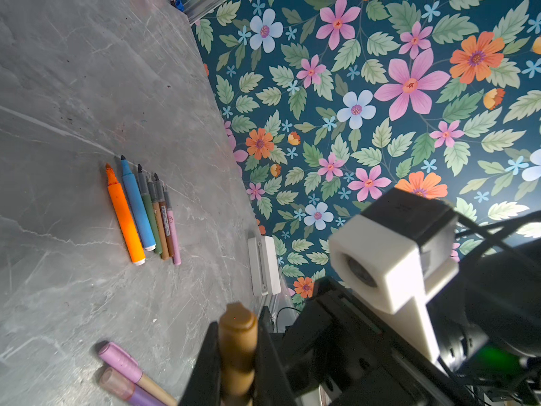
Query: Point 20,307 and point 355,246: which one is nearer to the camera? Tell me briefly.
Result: That would be point 355,246.
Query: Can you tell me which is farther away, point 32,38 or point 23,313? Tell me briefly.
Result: Point 32,38 is more distant.
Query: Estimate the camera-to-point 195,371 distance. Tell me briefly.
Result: About 6.2 cm from the camera.
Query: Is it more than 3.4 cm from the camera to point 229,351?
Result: yep
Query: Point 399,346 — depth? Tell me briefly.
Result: I'd say 14.1 cm.
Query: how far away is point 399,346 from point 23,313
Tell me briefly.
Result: Best guess: 27.7 cm.
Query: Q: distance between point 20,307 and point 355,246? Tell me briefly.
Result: Around 25.5 cm, point to point.
